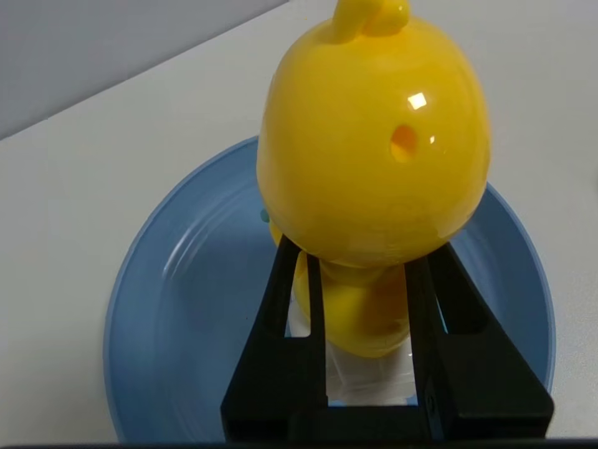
- Which of the point at 250,116 and the point at 337,115 is at the front, depth-wise?
- The point at 337,115.
- Which of the point at 375,210 and the point at 573,372 is at the front, depth-wise?
- The point at 375,210.
- Which of the point at 337,324 and the point at 25,91 is at the front, depth-wise?
- The point at 337,324.
- Less than 5 inches from the camera: is that where the point at 273,358 is? Answer yes or no.
- Yes.
